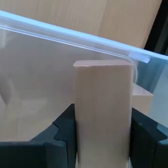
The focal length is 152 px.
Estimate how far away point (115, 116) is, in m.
0.069
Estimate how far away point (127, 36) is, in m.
0.119
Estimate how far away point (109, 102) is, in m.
0.068
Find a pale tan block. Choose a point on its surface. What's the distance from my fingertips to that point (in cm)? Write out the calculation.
Where the fingertips would meet: at (98, 112), depth ~ 11.0 cm
Pale tan block: at (102, 102), depth ~ 6.8 cm
Forward = object depth - fingertip depth = 6.8 - 11.0 = -4.2 cm
Right of the fingertips ~ -0.2 cm
Down from the fingertips ~ -1.1 cm
Total distance = sqrt(forward**2 + right**2 + down**2) = sqrt((-4.2)**2 + (-0.2)**2 + (-1.1)**2) = 4.3 cm
